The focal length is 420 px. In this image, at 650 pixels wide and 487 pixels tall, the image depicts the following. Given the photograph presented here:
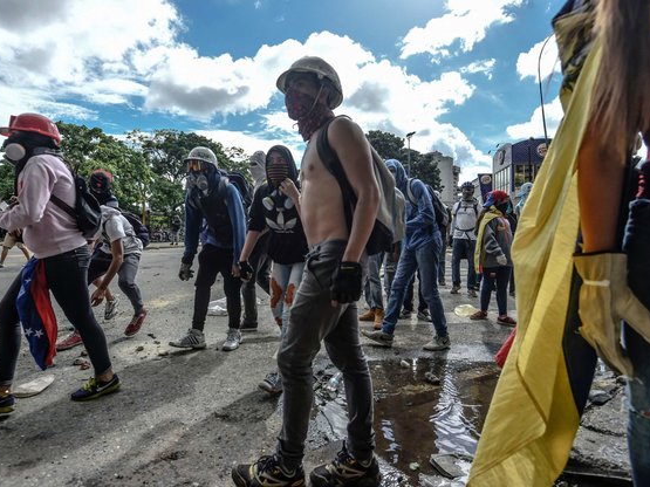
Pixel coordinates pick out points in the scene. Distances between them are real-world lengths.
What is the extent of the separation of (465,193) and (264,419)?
630 cm

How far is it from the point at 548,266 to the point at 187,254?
370 centimetres

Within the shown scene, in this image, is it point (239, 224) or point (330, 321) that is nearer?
point (330, 321)

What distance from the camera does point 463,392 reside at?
10.5ft

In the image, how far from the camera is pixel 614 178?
1.08 m

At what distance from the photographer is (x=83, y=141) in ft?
99.6

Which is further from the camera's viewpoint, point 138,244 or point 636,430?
point 138,244

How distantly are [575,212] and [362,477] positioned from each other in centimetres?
149

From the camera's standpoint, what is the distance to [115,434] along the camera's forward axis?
2380 mm

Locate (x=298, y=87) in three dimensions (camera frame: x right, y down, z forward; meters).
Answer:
(-0.14, -0.79, 2.12)

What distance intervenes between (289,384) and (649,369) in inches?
50.9

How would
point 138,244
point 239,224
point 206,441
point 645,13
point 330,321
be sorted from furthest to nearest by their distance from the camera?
point 138,244 > point 239,224 > point 206,441 > point 330,321 > point 645,13

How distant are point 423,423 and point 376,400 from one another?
42cm

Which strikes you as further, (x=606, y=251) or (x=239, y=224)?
(x=239, y=224)

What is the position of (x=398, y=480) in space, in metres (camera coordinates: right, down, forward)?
(0.35, 1.14, 2.05)

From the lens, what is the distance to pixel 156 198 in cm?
3736

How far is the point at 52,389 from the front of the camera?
3.04 metres

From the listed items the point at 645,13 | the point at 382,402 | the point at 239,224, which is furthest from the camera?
the point at 239,224

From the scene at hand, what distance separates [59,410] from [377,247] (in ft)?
7.81

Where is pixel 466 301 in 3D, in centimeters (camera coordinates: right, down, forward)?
(237, 97, 727)

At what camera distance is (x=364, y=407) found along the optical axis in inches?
79.4

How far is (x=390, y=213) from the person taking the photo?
2.12 metres

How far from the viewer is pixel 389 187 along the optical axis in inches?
84.2
